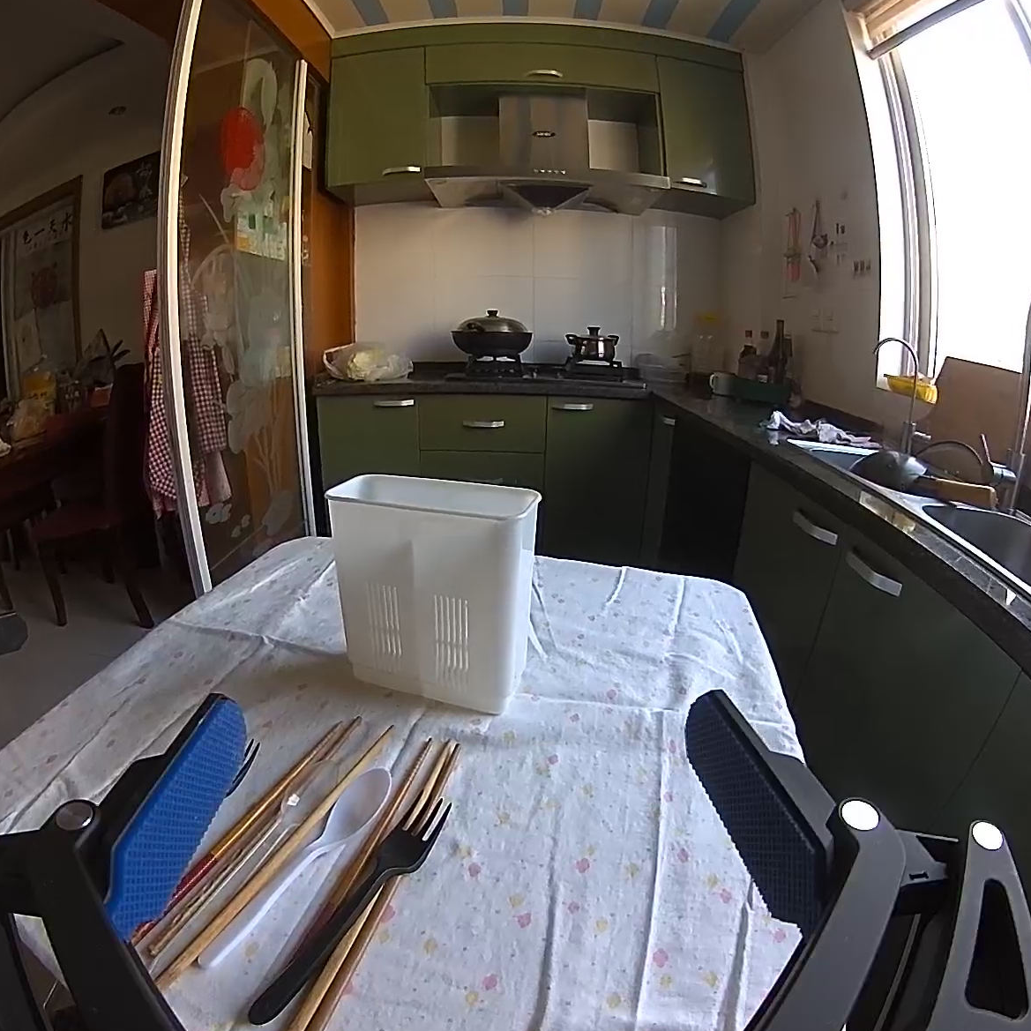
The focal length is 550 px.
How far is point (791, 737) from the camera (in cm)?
33.8
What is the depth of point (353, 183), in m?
1.778
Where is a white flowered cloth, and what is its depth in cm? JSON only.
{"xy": [583, 943], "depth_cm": 21.6}
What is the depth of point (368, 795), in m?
0.315
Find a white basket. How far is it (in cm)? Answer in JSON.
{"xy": [430, 556], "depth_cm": 35.3}
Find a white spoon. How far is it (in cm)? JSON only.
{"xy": [367, 795], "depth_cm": 31.5}
